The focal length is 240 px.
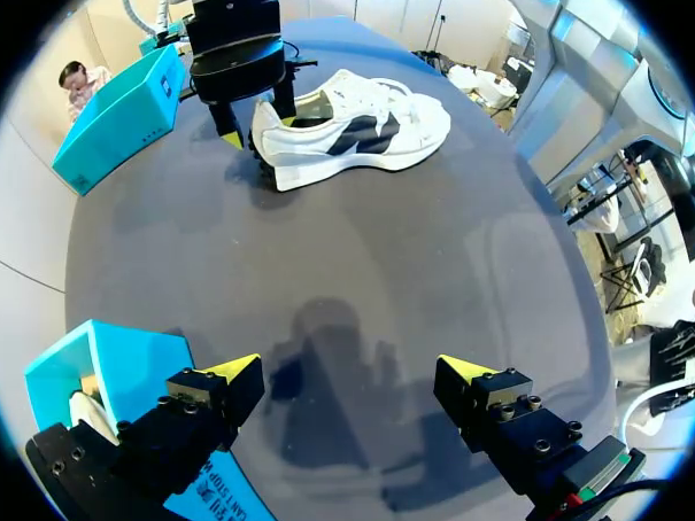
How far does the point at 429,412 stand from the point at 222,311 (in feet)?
0.843

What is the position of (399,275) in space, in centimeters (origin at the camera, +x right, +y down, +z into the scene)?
(5.8, 1.7, 27.0)

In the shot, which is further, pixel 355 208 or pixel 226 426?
pixel 355 208

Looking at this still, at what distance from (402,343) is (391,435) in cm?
10.6

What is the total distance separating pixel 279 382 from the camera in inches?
8.77

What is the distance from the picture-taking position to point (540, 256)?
293mm

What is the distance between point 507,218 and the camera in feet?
1.017

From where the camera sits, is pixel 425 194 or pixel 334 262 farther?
pixel 425 194

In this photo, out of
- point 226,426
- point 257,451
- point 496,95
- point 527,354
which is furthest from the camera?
point 496,95

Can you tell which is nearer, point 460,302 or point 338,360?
point 338,360

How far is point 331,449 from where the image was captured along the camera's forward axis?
0.657 feet

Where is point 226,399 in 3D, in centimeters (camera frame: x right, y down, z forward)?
(-4.3, 5.0, 6.9)

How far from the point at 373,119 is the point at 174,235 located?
0.298 m

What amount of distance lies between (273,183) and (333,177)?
7.9 cm

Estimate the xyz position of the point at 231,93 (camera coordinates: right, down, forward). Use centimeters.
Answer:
(-9.3, -13.4, 14.4)

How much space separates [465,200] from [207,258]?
35.6 cm

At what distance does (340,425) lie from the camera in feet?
0.692

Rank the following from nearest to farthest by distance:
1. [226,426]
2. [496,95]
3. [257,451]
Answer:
[226,426] → [257,451] → [496,95]

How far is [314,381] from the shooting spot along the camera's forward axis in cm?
22.6

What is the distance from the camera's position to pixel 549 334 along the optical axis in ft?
0.828

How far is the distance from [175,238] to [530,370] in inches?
20.30

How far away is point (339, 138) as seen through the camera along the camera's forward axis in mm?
250

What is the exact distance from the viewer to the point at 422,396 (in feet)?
0.738
